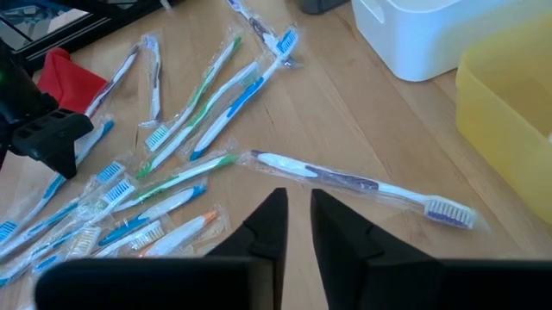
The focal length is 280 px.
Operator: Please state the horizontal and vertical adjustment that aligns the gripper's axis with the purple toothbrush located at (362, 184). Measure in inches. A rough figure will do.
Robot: 2 in to the right, 2 in down.
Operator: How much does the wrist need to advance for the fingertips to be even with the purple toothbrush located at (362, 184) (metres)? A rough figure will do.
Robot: 0.10 m.
